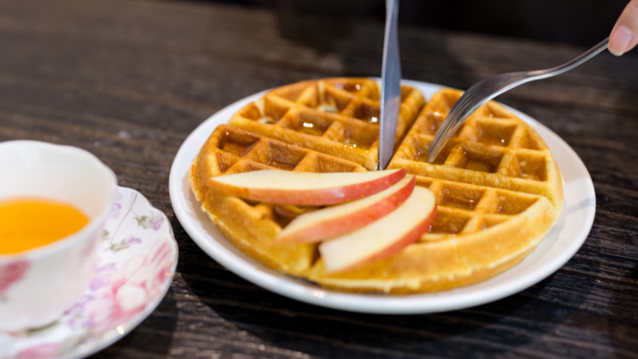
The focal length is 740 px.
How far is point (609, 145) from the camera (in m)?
0.455
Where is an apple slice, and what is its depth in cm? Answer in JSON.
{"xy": [305, 185], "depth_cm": 32.0}
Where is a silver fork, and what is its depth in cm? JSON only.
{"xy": [493, 92], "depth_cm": 37.1}
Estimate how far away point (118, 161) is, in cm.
42.0
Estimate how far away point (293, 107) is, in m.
0.406
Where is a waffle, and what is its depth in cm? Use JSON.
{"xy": [461, 179], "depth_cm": 36.1}
